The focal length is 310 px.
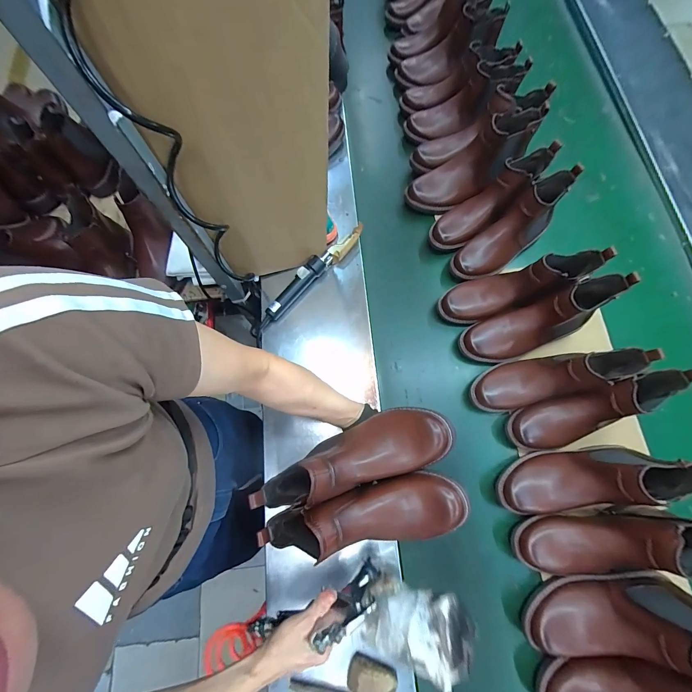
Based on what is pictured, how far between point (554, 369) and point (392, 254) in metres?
0.445

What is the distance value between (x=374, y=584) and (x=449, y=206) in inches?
31.42

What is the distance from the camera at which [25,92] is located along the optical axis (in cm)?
96.6

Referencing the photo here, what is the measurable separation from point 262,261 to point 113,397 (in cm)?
49.6

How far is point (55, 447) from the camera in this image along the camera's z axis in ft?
0.570

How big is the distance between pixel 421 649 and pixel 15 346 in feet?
1.685

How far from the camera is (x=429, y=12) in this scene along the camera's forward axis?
0.899 metres

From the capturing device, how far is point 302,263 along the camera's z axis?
68.2 centimetres

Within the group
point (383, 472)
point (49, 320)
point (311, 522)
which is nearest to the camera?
point (49, 320)

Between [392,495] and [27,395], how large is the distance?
0.396 meters

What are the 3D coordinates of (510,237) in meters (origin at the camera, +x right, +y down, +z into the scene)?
(0.353, -0.234, 0.662)

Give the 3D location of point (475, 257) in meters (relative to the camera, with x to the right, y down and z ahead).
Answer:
(0.290, -0.198, 0.692)

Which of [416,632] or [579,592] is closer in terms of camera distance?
[416,632]

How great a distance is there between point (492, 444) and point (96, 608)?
24.65 inches

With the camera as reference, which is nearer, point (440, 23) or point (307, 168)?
point (307, 168)

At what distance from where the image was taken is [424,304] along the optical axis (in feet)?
2.401

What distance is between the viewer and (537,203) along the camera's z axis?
0.596 metres

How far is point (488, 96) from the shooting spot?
2.384ft

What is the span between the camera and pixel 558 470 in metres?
0.548

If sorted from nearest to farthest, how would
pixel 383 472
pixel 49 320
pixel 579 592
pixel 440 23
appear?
1. pixel 49 320
2. pixel 383 472
3. pixel 579 592
4. pixel 440 23

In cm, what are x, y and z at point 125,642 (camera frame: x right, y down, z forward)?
(-82.1, 110.5, 114.8)

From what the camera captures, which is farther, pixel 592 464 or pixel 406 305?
pixel 406 305

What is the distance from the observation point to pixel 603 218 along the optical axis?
2.513ft
